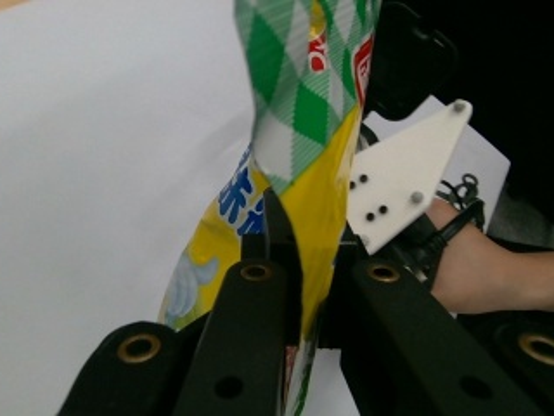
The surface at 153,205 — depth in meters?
About 0.300 m.
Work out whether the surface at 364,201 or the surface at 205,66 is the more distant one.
The surface at 205,66.
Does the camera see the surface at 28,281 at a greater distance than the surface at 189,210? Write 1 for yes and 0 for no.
0
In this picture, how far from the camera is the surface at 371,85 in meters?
About 0.310 m.
